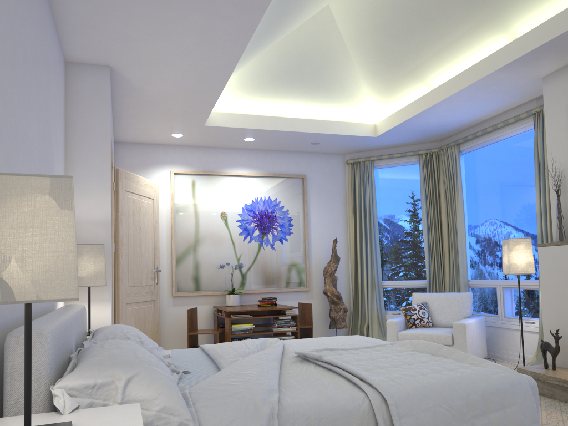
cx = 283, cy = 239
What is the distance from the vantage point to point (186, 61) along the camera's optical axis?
3.54 m

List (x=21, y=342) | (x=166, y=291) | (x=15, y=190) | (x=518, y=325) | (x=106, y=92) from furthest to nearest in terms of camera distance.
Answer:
(x=166, y=291) > (x=518, y=325) > (x=106, y=92) > (x=21, y=342) > (x=15, y=190)

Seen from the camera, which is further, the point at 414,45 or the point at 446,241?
the point at 446,241

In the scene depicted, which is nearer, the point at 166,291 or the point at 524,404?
the point at 524,404

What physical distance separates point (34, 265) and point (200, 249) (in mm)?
4769

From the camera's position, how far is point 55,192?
1.06 m

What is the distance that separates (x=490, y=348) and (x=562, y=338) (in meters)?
1.47

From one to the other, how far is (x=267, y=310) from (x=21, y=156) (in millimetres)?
3609

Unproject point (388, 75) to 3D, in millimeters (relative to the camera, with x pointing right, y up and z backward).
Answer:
(1060, 1664, -4978)

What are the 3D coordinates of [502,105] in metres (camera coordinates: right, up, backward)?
(2.09, 1.29, -4.70)

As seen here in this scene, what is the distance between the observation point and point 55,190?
41.7 inches

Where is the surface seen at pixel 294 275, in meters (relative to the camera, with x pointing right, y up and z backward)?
(0.13, -0.45, -6.11)

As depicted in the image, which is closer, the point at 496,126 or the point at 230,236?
the point at 496,126

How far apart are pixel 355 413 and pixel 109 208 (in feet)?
8.08

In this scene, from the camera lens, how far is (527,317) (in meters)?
4.73

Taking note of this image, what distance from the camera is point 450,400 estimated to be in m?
1.83

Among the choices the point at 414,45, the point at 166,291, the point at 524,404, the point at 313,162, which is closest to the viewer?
the point at 524,404

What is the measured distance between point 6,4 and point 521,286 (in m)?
4.69

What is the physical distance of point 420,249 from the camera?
239 inches

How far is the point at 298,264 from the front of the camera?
614cm

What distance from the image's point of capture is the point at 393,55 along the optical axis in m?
4.68

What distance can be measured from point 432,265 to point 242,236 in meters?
2.30

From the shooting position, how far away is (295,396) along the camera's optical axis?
5.79 ft
